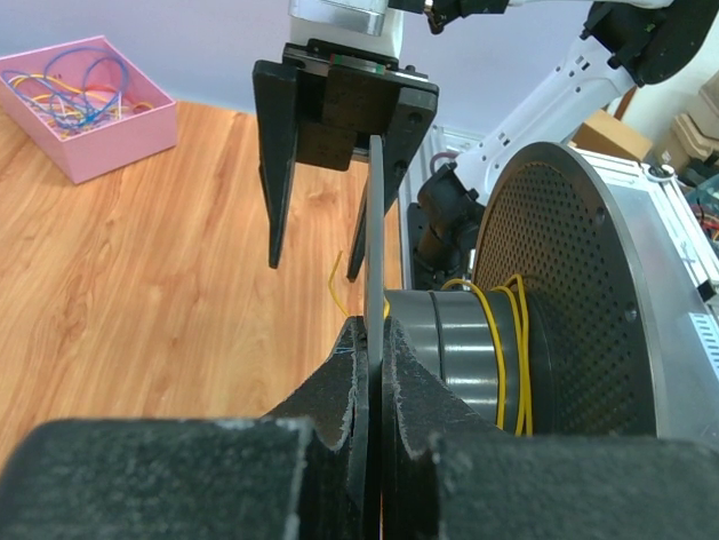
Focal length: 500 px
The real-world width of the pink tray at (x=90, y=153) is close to 16.7 centimetres.
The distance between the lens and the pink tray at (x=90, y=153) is 60.1 centimetres.
